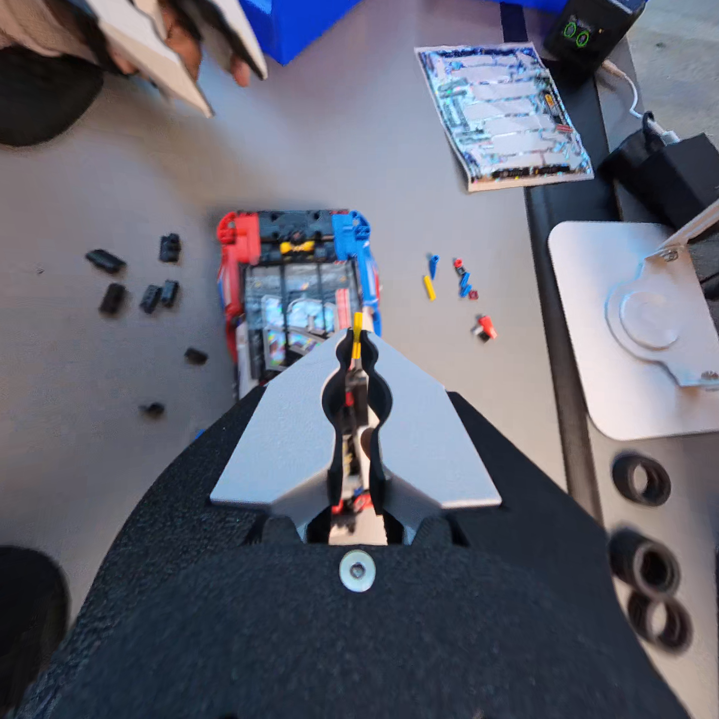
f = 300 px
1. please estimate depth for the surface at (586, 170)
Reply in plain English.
Around 34.1 centimeters.
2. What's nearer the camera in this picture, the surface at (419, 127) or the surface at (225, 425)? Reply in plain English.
It's the surface at (225, 425).
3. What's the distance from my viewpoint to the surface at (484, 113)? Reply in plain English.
I'd say 33.9 centimeters.
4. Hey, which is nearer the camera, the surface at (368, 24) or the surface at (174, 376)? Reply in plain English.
The surface at (174, 376) is closer to the camera.
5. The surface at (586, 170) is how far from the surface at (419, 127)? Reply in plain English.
About 19.5 centimeters.
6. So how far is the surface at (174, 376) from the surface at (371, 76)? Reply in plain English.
About 37.8 centimeters.
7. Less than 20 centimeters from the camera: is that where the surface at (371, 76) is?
no
